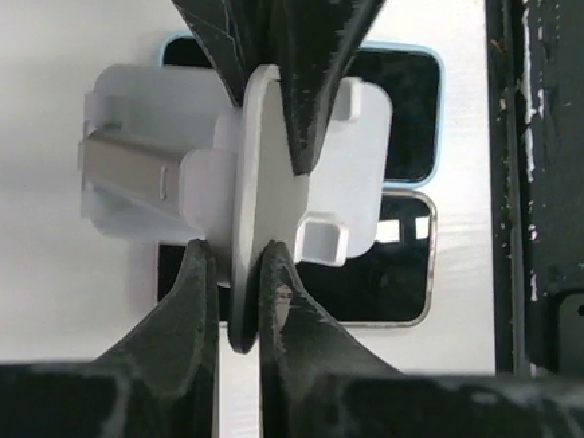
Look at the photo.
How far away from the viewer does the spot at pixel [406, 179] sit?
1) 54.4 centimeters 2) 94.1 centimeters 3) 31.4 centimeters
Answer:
3) 31.4 centimeters
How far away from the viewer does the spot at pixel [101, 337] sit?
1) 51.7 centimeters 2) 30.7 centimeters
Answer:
2) 30.7 centimeters
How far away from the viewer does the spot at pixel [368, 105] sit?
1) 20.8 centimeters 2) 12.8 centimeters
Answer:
1) 20.8 centimeters
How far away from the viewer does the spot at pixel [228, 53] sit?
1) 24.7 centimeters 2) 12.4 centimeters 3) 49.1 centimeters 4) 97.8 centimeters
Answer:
2) 12.4 centimeters
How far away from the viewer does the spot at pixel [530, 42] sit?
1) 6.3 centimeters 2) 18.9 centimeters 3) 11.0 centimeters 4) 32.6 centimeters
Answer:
4) 32.6 centimeters
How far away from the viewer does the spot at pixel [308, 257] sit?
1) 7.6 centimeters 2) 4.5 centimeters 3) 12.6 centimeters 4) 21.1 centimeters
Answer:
4) 21.1 centimeters
